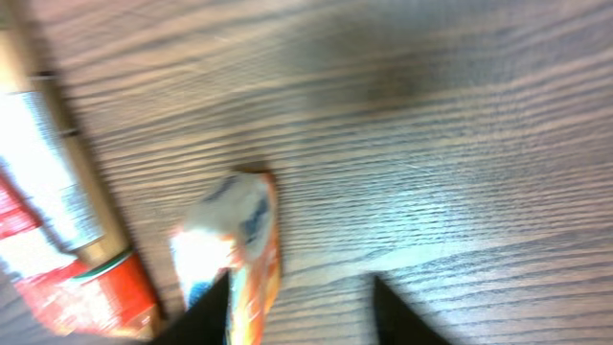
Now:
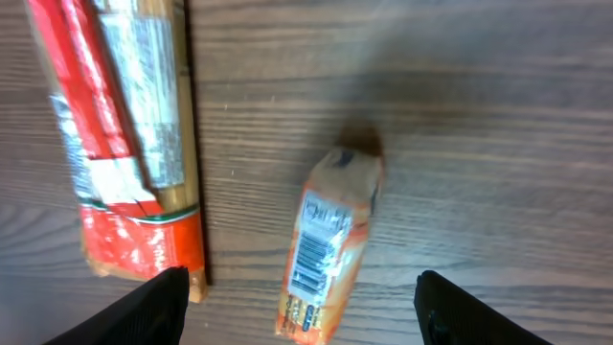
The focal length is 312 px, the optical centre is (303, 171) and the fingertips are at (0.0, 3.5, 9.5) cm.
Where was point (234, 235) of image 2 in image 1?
[172, 269]
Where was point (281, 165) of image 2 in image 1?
[189, 198]
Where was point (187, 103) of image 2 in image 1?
[82, 161]
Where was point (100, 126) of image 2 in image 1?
out of view
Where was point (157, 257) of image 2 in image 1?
[100, 309]
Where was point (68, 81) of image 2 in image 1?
out of view
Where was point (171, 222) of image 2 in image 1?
[104, 274]
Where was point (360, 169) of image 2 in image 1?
[237, 194]
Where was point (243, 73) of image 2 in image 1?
[127, 121]
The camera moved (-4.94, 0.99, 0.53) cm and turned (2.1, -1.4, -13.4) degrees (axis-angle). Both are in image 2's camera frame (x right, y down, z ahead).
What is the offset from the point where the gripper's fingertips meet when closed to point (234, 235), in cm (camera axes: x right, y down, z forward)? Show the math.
Match in image 1: (172, 269)
Lens distortion: small
Corrected for the turn = (172, 269) rotated by (-2.1, 1.4, 13.4) degrees = (159, 248)
Disparity in x = 159 - 234 = -75 px
Pixels from centre = 159 - 303 = -144 px
Depth = (focal length × move right - pixels from centre × move ahead) / disparity = (312 × (-4.94) - (-144) × 0.53) / (-75) = (-1541.28 - (-76.32)) / (-75) = -1464.96 / (-75) = 19.5 cm
Right of the camera = (x - centre x) × depth / focal length = (234 - 303) × 19.5 / 312 = -4.3 cm
Down from the camera = (y - centre y) × depth / focal length = (235 - 171) × 19.5 / 312 = 4.0 cm
Offset = (right, down, depth) - fingertips = (-4.3, 4.0, 19.5) - (0.0, 3.5, 9.5) = (-4.3, 0.5, 10.0) cm
If I closed now, would that point be between the fingertips? no
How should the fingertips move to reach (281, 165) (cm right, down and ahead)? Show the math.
Match in image 1: (189, 198)
Lens distortion: small
Corrected for the turn = (189, 198) rotated by (-2.1, 1.4, 13.4) degrees = (193, 183)
Disparity in x = 193 - 281 = -88 px
Pixels from centre = 193 - 303 = -110 px
Depth = (focal length × move right - pixels from centre × move ahead) / disparity = (312 × (-4.94) - (-110) × 0.53) / (-88) = (-1541.28 - (-58.3)) / (-88) = -1482.98 / (-88) = 16.9 cm
Right of the camera = (x - centre x) × depth / focal length = (281 - 303) × 16.9 / 312 = -1.2 cm
Down from the camera = (y - centre y) × depth / focal length = (165 - 171) × 16.9 / 312 = -0.3 cm
Offset = (right, down, depth) - fingertips = (-1.2, -0.3, 16.9) - (0.0, 3.5, 9.5) = (-1.2, -3.8, 7.4) cm
If I closed now, would that point be between the fingertips? no
